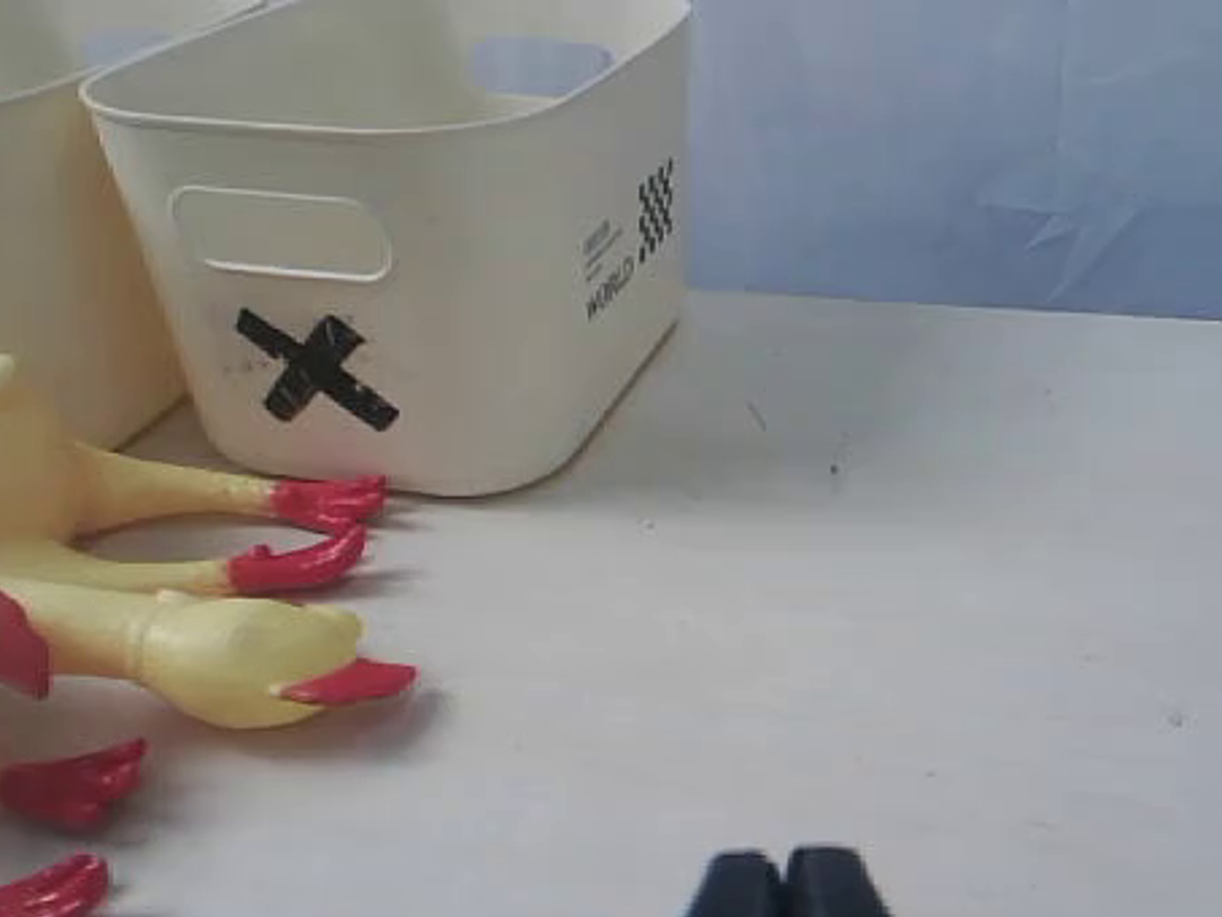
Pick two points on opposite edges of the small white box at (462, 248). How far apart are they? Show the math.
Real size ≈ 22.3 cm
Opposite edges: (147, 248), (681, 248)
Size in pixels = 681 - 147 = 534 px
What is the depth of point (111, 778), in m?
0.362
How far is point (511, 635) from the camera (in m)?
0.438
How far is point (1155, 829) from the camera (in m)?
0.363
